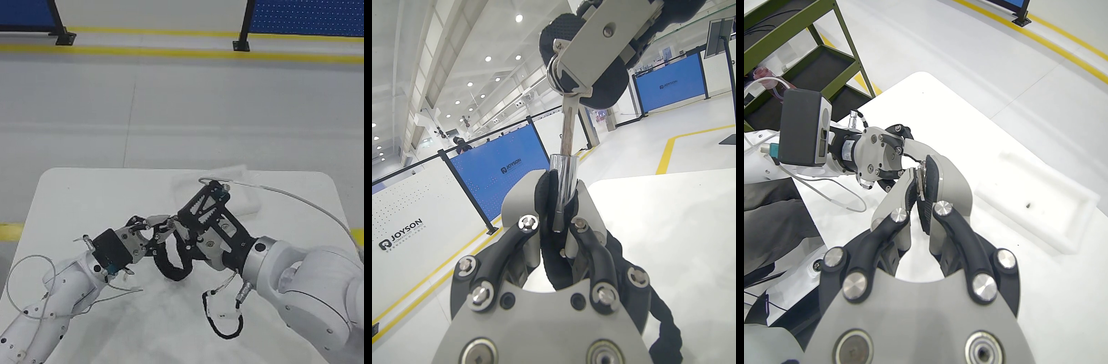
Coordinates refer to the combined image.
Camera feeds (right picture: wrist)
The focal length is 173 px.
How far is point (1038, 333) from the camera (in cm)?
33.0
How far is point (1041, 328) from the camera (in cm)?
33.3
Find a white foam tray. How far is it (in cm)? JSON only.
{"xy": [1048, 207], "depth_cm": 41.5}
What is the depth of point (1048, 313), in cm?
34.3
